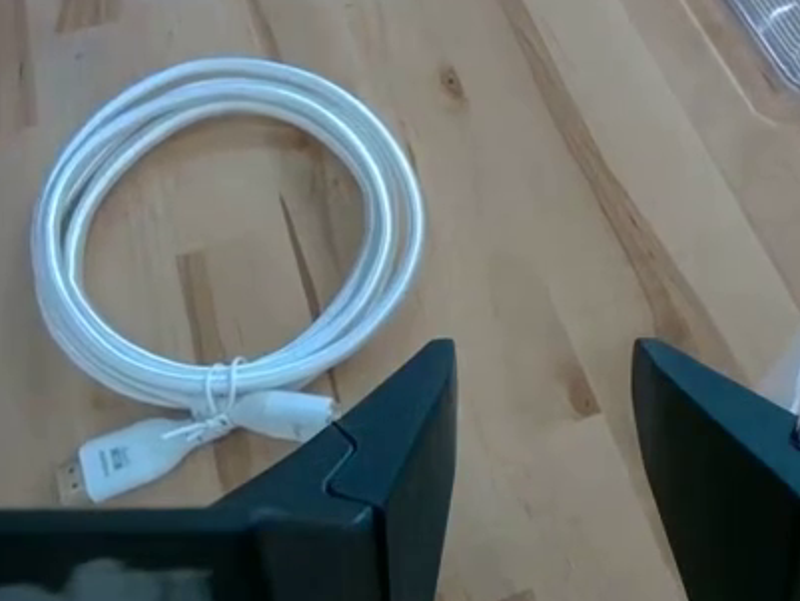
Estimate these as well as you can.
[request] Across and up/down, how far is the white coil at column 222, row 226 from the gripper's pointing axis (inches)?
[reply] left 4.7 inches; down 0.8 inches
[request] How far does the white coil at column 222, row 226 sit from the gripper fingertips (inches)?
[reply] 7.5 inches
